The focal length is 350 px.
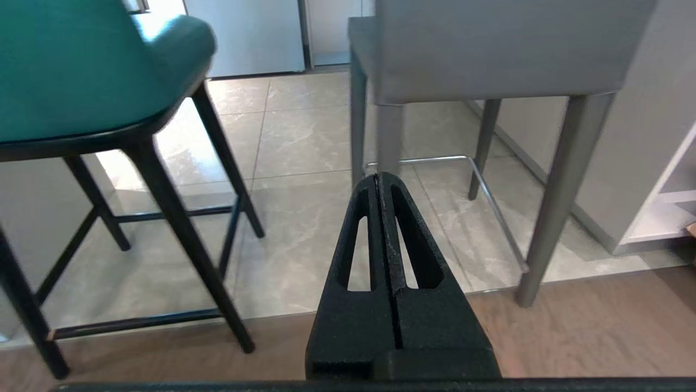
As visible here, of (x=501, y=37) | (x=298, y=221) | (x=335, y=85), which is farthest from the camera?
(x=335, y=85)

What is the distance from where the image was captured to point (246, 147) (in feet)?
4.950

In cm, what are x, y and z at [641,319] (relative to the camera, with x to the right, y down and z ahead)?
(69.5, 29.2, 81.7)

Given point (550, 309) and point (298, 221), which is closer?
point (550, 309)

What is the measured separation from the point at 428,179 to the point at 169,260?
895mm

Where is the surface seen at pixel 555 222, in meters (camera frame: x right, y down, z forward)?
(0.412, 0.053, 0.689)

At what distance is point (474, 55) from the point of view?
1.602 ft

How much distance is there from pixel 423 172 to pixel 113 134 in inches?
41.03

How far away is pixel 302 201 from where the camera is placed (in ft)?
3.956

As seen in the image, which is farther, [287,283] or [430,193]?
[430,193]

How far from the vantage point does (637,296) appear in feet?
2.846

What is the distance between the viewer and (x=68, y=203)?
1.054 metres

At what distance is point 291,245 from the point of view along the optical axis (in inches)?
41.05

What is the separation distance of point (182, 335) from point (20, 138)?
565 millimetres

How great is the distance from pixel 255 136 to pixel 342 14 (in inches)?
41.98

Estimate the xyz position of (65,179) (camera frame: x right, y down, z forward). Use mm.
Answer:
(-864, -51, 1053)

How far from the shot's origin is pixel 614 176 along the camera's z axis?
0.859m

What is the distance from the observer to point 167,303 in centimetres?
89.2

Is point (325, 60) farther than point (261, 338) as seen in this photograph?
Yes

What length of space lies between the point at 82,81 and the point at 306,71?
1.936 meters

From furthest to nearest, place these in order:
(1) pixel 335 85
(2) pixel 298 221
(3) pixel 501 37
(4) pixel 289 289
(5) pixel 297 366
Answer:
(1) pixel 335 85 > (2) pixel 298 221 > (4) pixel 289 289 > (5) pixel 297 366 > (3) pixel 501 37

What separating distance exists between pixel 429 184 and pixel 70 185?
1.169 m

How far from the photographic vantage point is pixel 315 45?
2210mm
